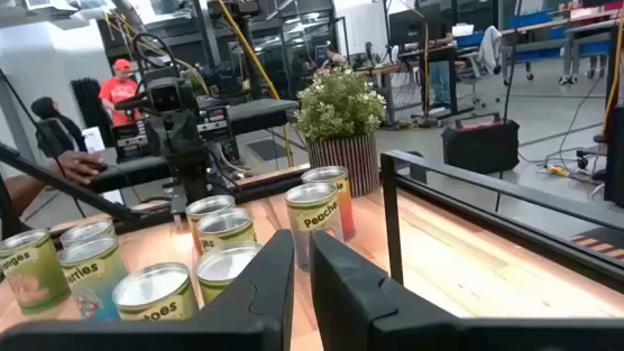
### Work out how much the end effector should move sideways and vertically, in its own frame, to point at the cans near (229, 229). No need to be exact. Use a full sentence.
To center the cans near (229, 229) on the tool axis, the gripper moves 57 mm left and 136 mm down.

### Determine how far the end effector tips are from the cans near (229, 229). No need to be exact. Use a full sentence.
The distance separating the cans near (229, 229) from the fingertips is 303 mm.

